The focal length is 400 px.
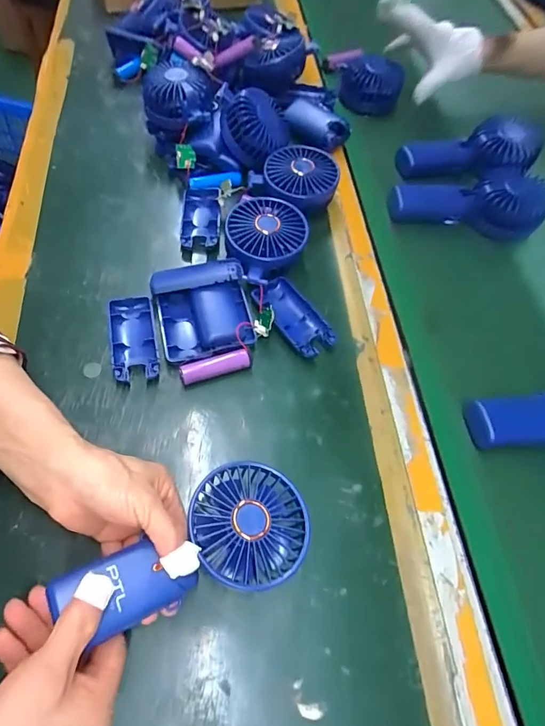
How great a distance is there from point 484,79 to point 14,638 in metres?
0.876

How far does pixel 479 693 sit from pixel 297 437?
0.215 m

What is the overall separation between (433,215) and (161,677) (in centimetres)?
55.6

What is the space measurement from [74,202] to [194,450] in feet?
1.164

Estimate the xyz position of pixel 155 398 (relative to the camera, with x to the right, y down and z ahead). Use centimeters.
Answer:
(-11.2, 3.3, 36.4)

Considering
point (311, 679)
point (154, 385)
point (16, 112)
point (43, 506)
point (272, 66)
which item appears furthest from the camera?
point (16, 112)

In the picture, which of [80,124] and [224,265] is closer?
[224,265]

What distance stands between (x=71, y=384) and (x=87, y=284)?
121mm

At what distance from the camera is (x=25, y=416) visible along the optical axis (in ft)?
0.848

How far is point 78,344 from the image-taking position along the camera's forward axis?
0.372m

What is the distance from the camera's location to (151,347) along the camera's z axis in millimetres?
380

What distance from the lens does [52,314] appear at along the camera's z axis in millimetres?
384

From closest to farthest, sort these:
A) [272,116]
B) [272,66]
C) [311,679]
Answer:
1. [311,679]
2. [272,116]
3. [272,66]

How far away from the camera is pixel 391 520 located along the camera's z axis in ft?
1.139

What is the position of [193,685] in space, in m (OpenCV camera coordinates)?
(-0.056, 0.223, 0.268)

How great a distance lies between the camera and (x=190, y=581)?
25.6cm

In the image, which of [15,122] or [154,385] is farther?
[15,122]

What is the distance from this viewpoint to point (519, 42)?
0.603 meters

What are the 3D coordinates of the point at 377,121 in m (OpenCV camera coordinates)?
(0.149, -0.360, 0.640)

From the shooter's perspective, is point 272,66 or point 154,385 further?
point 272,66

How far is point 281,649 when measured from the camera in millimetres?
292

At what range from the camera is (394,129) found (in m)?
0.638

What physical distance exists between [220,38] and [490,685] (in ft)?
2.582
